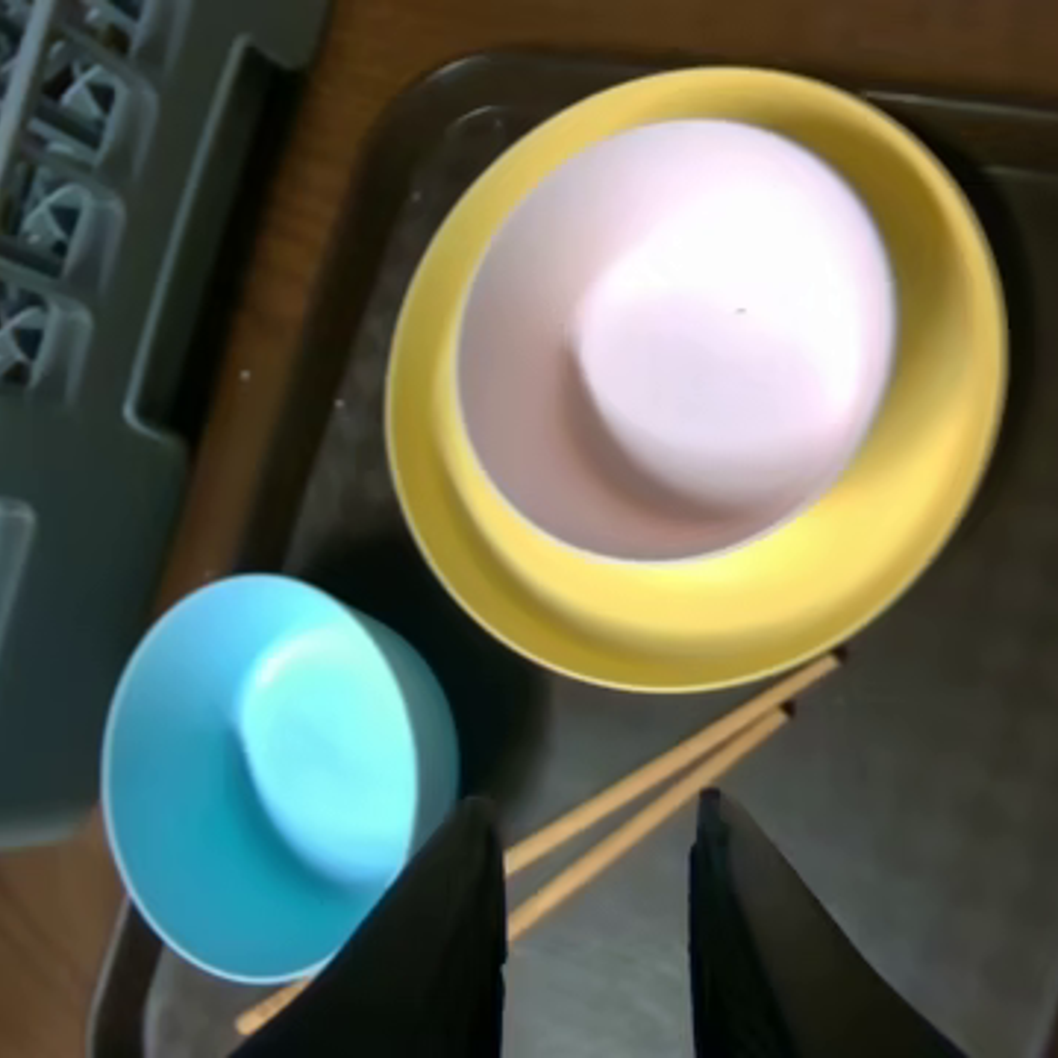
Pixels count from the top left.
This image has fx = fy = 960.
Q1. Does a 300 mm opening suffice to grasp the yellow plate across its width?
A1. yep

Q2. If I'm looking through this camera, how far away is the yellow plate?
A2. 285 mm

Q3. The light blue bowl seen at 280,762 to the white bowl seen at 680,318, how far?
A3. 205 mm

